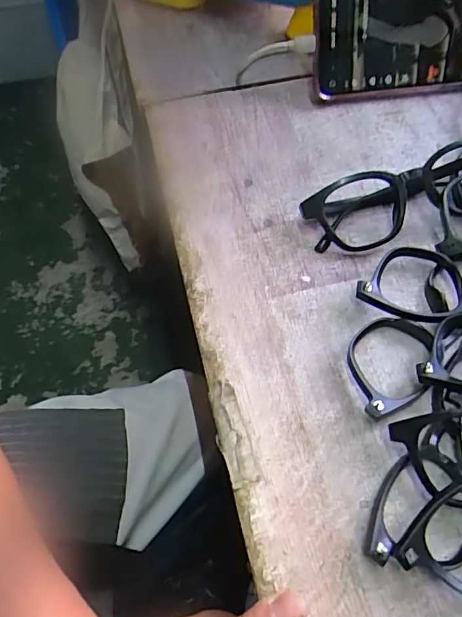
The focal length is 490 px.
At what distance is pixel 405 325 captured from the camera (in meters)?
0.280

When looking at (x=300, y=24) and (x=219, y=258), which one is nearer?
(x=219, y=258)

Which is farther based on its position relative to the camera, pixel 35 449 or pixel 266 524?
pixel 35 449

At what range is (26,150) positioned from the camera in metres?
1.362

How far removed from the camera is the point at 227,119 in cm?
37.0

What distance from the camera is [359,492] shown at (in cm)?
24.6

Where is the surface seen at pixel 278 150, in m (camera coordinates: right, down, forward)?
(0.036, -0.117, 0.359)

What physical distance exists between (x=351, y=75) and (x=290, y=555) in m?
0.329

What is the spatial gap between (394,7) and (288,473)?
330mm

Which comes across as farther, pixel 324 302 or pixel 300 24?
pixel 300 24

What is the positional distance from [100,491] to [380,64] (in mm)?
408

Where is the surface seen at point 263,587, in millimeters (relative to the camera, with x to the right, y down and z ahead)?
(15, 130, 229)

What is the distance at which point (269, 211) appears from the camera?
331mm

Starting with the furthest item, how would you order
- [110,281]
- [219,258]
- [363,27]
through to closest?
[110,281], [363,27], [219,258]

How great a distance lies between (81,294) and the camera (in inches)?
45.38

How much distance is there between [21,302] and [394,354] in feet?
3.416

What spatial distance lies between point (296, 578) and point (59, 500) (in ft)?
0.773

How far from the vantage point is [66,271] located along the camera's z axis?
1.186 metres

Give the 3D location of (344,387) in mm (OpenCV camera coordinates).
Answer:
(64, 44, 272)

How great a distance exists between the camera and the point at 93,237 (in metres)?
1.226

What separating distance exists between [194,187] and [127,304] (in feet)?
2.735

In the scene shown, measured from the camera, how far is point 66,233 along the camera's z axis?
1.250 metres

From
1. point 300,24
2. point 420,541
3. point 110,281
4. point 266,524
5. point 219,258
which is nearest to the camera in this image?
point 420,541
